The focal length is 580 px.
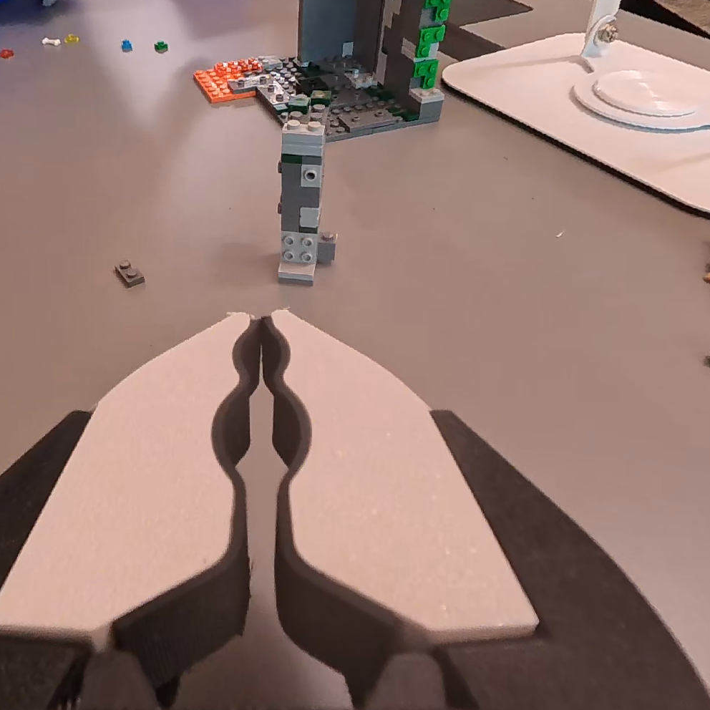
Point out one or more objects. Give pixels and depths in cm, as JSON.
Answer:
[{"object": "grey brick pillar", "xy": [303, 205], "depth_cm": 24.1}, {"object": "small dark grey plate", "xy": [129, 273], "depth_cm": 24.9}]

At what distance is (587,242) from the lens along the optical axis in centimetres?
30.2

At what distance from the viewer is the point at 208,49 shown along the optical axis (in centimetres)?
45.2

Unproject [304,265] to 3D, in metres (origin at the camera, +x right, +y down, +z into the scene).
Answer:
(-0.025, -0.040, 0.261)

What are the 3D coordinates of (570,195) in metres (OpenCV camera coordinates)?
(0.110, -0.084, 0.331)

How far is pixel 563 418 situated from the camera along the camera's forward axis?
223 mm

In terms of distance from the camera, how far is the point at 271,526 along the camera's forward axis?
0.180 metres

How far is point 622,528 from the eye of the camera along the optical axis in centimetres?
19.5

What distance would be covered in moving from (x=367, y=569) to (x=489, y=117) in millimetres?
376

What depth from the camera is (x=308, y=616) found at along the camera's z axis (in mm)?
72

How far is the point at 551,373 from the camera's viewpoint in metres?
0.238

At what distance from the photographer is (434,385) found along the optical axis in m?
0.228
